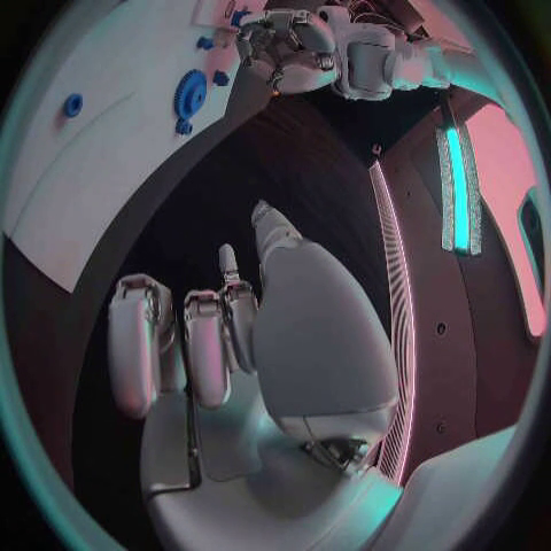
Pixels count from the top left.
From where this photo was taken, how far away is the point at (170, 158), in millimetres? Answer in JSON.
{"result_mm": 212}
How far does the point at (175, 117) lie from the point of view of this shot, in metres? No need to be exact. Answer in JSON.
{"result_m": 0.15}
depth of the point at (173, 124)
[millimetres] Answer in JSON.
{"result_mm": 157}
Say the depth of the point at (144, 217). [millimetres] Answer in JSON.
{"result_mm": 212}
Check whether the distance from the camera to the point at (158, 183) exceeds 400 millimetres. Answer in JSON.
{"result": false}
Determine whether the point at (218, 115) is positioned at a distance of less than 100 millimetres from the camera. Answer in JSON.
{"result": false}
